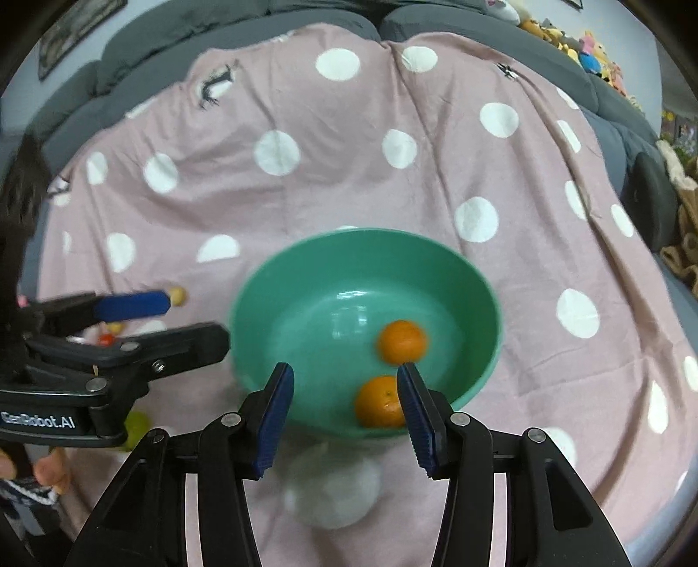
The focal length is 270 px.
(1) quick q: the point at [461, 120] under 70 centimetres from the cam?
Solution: Yes.
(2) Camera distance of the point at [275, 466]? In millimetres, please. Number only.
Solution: 172
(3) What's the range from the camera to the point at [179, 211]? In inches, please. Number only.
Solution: 14.3
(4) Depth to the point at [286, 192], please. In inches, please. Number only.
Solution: 15.1
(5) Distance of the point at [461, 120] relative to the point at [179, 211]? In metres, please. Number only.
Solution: 0.480
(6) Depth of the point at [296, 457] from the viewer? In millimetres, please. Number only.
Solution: 178
